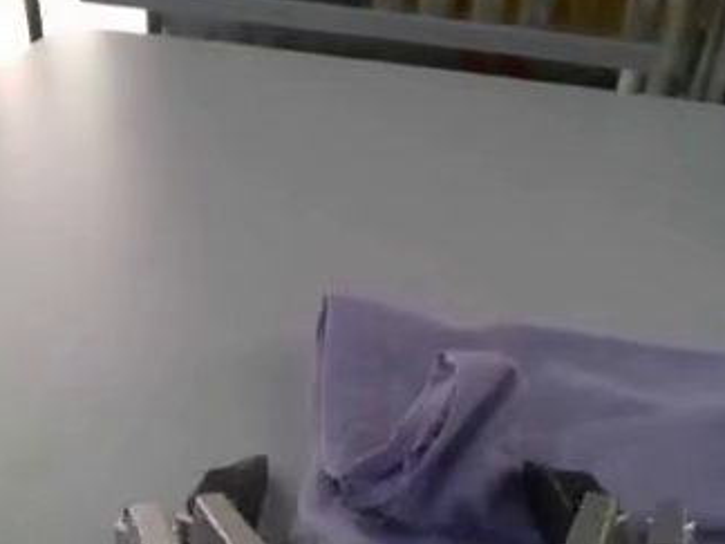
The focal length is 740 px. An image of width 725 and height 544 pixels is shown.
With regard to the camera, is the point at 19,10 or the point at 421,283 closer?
the point at 421,283

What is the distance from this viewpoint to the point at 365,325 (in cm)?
27.5

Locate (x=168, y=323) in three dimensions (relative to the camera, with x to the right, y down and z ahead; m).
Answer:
(-0.081, 0.022, 0.306)

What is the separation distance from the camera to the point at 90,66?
0.572 meters

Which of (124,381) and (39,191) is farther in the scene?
(39,191)

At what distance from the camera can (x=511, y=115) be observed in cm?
55.3

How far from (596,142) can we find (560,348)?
278mm

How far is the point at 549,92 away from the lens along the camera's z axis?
0.606 metres

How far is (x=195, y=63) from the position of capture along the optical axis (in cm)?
59.3

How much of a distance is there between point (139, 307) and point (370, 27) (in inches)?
34.97

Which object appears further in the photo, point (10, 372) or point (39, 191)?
point (39, 191)

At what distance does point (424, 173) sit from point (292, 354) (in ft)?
0.647

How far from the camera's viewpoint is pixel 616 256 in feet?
1.271

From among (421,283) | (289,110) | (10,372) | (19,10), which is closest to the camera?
(10,372)

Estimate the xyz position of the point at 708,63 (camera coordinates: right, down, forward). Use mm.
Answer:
(453, -271, 984)

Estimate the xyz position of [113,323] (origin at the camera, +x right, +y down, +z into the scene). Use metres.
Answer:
(-0.103, 0.021, 0.302)

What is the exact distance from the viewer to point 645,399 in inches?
10.59

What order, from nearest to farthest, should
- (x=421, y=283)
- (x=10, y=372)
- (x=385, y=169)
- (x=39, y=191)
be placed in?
1. (x=10, y=372)
2. (x=421, y=283)
3. (x=39, y=191)
4. (x=385, y=169)

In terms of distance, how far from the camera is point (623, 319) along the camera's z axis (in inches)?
13.26

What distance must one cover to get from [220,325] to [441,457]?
0.373ft

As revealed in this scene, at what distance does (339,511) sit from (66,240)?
0.662ft

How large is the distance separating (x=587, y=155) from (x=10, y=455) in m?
0.400

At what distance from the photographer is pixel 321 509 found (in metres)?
0.236
